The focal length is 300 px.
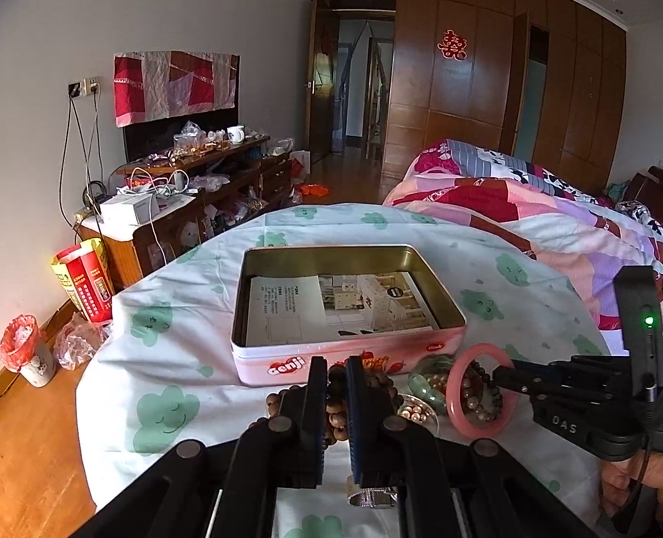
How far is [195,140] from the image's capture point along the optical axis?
1.25m

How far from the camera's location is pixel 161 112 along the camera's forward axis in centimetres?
113.5

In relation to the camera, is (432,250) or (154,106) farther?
(154,106)

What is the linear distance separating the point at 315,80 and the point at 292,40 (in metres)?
0.65

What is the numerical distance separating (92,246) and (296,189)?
168.2 cm

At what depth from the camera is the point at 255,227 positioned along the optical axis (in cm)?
44.5

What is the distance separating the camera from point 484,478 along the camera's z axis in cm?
5.2

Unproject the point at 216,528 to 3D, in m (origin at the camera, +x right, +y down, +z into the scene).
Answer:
(-0.022, 0.050, 0.037)

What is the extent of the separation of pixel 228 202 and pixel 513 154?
2.49m

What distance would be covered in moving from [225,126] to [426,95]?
6.624 feet

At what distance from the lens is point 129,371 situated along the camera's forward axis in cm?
20.0

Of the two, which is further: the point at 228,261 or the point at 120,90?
the point at 120,90

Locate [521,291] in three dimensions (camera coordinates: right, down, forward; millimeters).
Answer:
(264, 28, 354)

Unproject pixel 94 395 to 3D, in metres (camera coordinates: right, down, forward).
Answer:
(-0.213, 0.108, 0.183)

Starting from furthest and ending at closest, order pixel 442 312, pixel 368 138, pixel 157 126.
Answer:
pixel 368 138 → pixel 157 126 → pixel 442 312

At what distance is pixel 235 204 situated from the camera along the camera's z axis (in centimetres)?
164.3

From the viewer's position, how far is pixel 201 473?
0.187 ft

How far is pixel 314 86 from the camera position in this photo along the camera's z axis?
2836 mm

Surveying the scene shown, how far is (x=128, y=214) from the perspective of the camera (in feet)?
2.86

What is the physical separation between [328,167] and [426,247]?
10.299 feet

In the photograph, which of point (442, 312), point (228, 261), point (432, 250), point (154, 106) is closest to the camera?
point (442, 312)

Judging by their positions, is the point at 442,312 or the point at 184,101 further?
the point at 184,101

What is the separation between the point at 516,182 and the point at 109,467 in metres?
1.17
